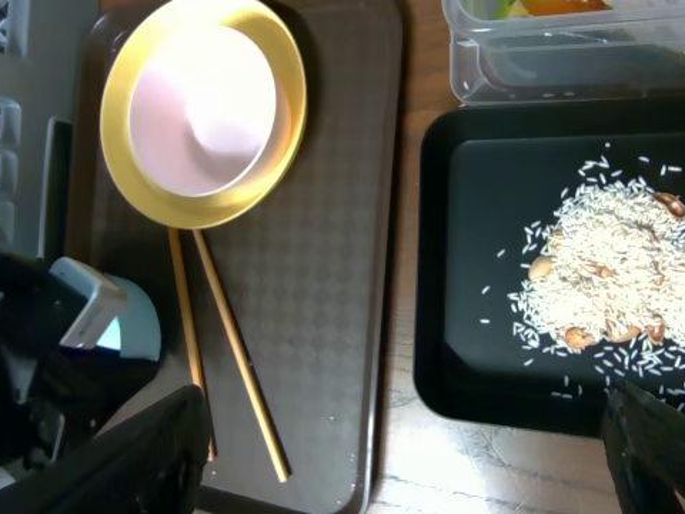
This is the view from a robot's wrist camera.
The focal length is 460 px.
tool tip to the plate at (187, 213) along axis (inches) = 10.6
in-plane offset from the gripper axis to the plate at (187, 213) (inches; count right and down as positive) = [-6.5, 1.9]
